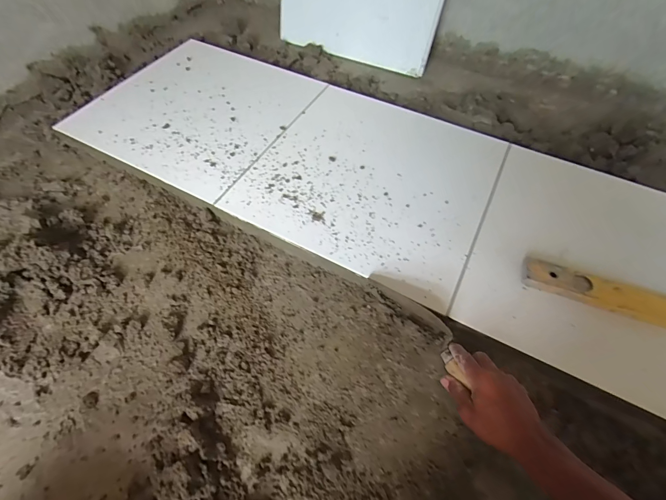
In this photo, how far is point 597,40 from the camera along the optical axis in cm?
85.7

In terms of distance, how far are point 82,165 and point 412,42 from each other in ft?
3.065

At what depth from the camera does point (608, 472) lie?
449mm

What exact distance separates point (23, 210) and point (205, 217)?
375mm

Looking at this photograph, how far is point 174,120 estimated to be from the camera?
792 millimetres

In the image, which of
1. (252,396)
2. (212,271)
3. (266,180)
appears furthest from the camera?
(266,180)

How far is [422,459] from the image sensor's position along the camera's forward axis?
0.460m

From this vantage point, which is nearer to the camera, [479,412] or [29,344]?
[479,412]

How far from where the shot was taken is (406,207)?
667 mm

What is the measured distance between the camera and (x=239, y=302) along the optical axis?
59.2 cm

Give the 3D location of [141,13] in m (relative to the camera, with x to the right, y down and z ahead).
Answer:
(-0.600, -0.738, 1.010)

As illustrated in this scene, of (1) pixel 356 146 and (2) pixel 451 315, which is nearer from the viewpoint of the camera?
(2) pixel 451 315

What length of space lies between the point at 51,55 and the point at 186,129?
0.469m

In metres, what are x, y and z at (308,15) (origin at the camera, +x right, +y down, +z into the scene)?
(-0.078, -0.730, 1.005)

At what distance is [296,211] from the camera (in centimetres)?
65.6

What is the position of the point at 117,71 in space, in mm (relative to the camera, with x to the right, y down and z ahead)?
(-617, -512, 927)

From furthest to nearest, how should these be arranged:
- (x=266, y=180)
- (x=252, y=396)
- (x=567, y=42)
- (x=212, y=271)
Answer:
(x=567, y=42), (x=266, y=180), (x=212, y=271), (x=252, y=396)

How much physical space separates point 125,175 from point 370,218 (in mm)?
578

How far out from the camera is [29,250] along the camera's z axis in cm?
57.5

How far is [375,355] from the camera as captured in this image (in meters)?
0.544

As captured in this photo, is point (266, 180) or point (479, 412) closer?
point (479, 412)

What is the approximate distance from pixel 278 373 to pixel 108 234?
0.457 m

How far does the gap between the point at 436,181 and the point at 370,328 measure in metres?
0.353
